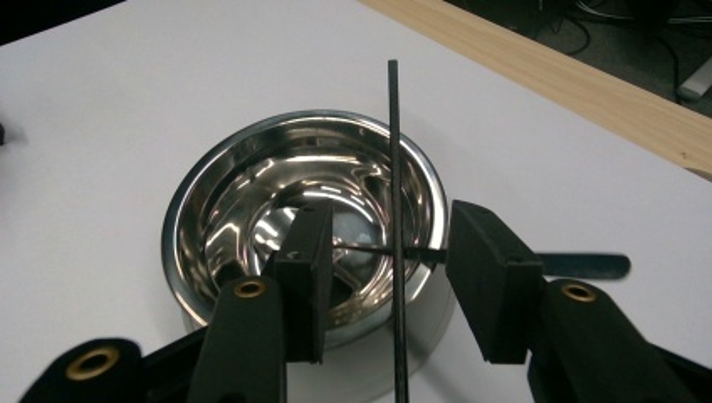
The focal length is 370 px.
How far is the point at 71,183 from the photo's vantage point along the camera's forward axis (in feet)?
0.857

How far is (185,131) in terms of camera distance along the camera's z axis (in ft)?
0.940

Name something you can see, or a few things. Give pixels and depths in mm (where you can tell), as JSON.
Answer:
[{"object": "bowl", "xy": [180, 209], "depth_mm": 183}, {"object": "dark flat strip", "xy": [588, 267], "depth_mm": 115}, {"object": "rod", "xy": [392, 126]}]

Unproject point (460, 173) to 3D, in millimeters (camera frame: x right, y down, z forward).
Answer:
(74, -20, 252)

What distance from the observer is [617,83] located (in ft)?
1.094

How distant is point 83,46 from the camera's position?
36.3 cm

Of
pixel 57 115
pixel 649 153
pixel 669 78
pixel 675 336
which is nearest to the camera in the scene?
pixel 675 336

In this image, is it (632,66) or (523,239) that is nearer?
(523,239)

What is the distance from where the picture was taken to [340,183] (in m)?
0.224

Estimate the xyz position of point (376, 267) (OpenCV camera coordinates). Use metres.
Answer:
(0.012, 0.035, 0.197)

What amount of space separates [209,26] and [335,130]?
25.0 cm

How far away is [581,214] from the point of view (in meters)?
0.229

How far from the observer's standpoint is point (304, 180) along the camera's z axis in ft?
0.738

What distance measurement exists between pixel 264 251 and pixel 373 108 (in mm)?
149

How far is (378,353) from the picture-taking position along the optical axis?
18.4 centimetres

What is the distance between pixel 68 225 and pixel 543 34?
6.225ft

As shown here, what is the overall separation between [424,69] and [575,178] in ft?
0.501

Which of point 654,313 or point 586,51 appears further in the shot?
point 586,51
